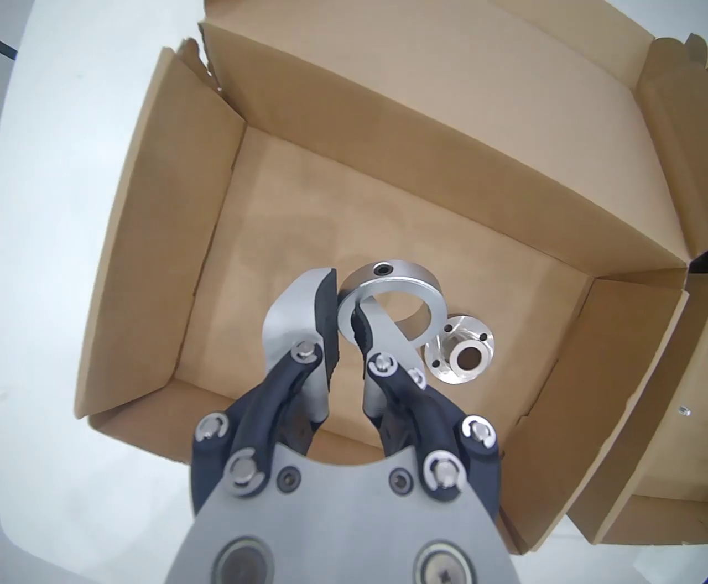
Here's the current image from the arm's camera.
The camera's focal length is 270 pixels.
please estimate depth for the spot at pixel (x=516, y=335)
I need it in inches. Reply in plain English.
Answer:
Roughly 8.3 in.
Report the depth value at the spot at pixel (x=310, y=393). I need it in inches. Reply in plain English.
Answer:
3.4 in or so.
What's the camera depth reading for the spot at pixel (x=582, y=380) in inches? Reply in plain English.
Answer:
About 7.4 in from the camera.
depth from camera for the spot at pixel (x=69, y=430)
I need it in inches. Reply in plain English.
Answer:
Its depth is about 8.2 in.
